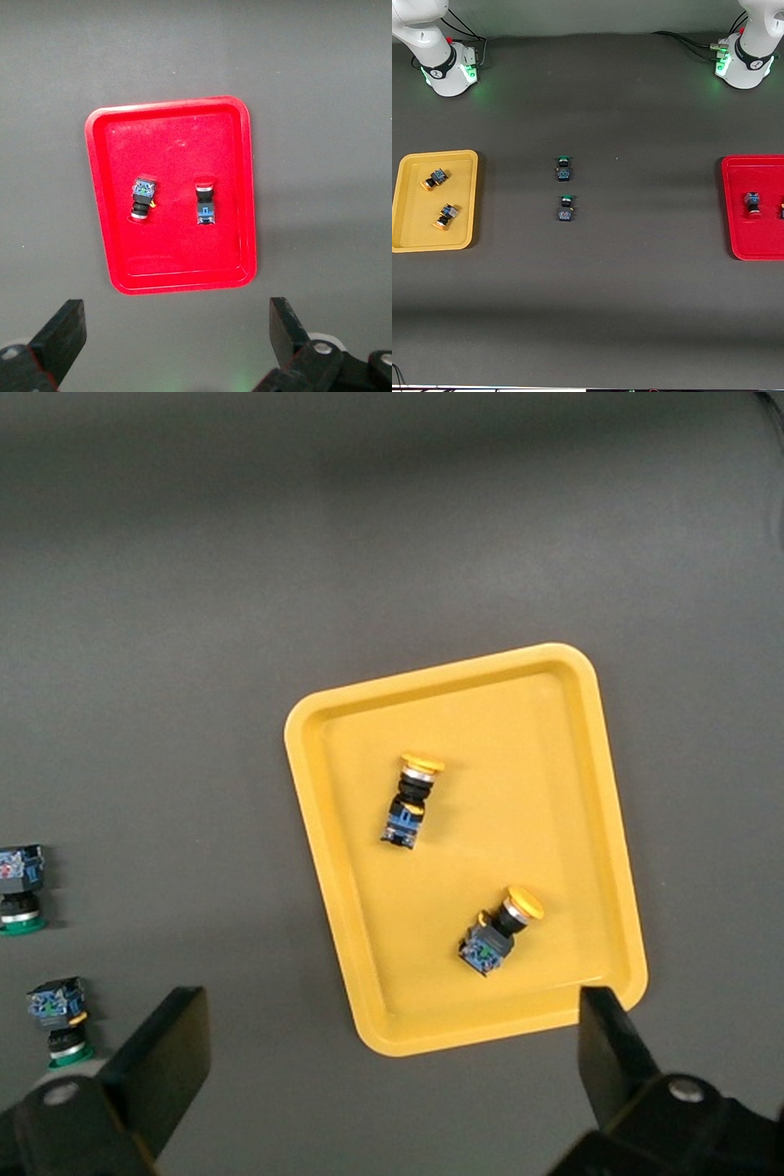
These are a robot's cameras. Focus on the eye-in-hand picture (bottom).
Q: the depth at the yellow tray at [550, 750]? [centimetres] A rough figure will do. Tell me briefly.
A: Along the camera's viewing axis, the yellow tray at [550, 750] is 55 centimetres out.
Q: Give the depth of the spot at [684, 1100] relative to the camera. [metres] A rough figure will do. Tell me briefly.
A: The distance from the camera to the spot at [684, 1100] is 0.10 metres.
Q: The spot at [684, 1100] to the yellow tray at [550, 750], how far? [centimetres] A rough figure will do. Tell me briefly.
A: Going straight from the spot at [684, 1100] to the yellow tray at [550, 750] covers 47 centimetres.
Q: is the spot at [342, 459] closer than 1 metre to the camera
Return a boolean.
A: True
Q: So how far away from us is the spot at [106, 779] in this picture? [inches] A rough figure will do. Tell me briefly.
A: Seen from the camera, the spot at [106, 779] lies at a depth of 23 inches.
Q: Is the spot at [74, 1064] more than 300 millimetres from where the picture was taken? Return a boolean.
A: True
